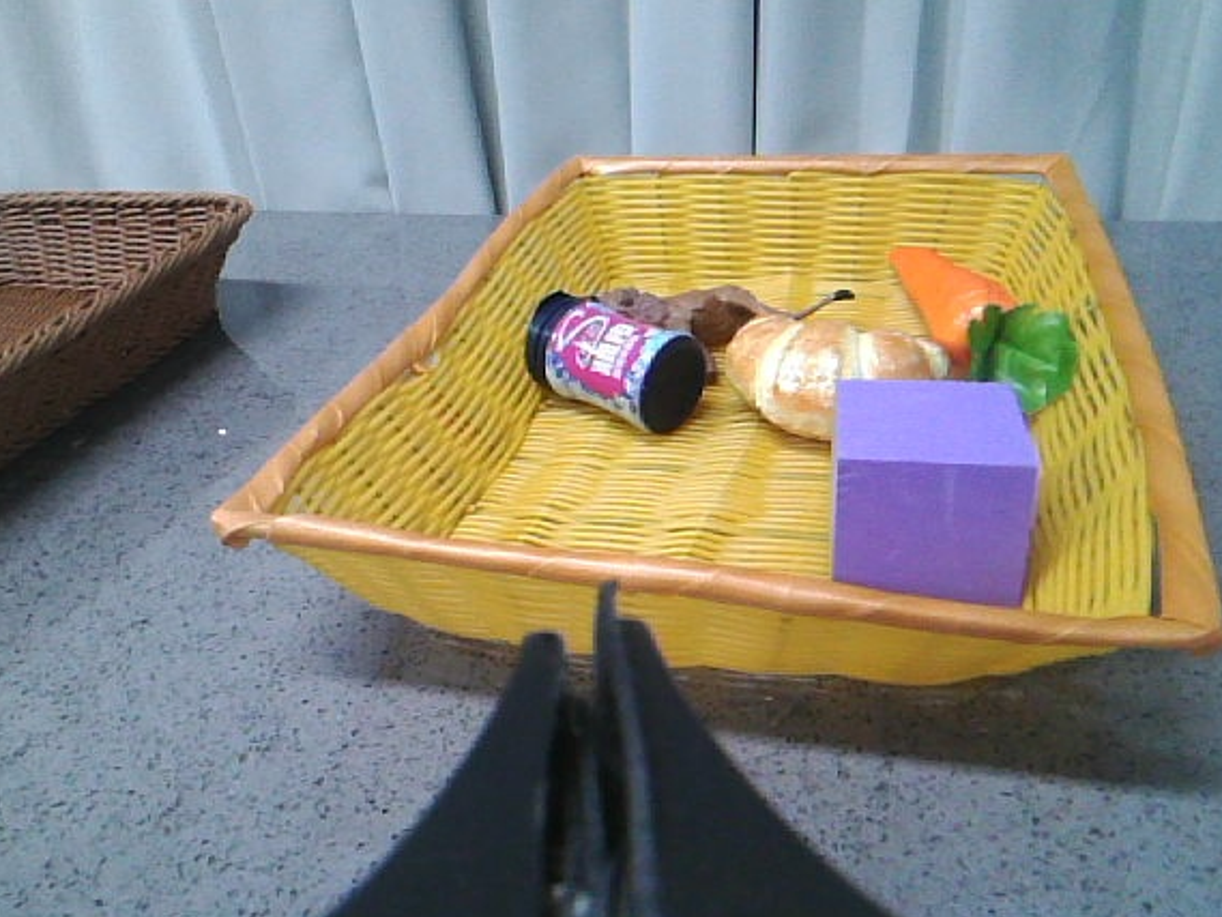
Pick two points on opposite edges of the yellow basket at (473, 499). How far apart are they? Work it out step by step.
Physical size: about 29.8 cm
Edges: (305, 426), (1172, 417)
Size in the image = sqrt((1172 - 305)^2 + (426 - 417)^2) = 867 px
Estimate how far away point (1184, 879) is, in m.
0.281
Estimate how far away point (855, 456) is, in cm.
33.8
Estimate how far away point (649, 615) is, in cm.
31.7
